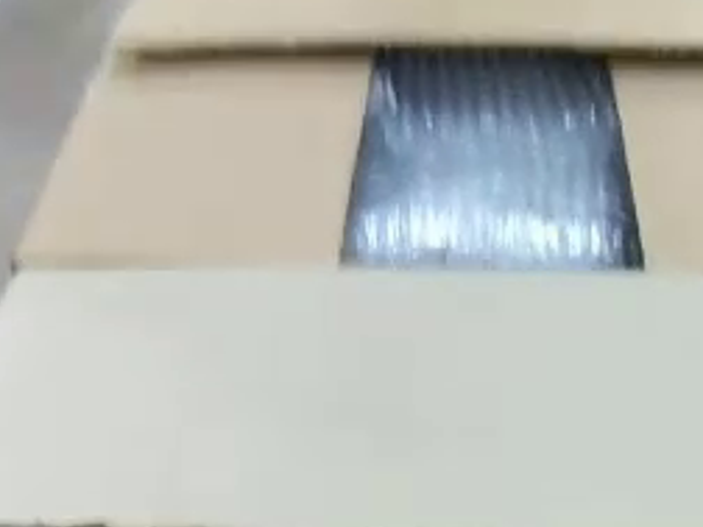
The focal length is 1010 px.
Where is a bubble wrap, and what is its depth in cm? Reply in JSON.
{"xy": [492, 160], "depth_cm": 38.2}
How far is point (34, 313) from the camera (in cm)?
32.4
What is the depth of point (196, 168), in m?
0.377
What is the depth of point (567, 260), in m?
0.350
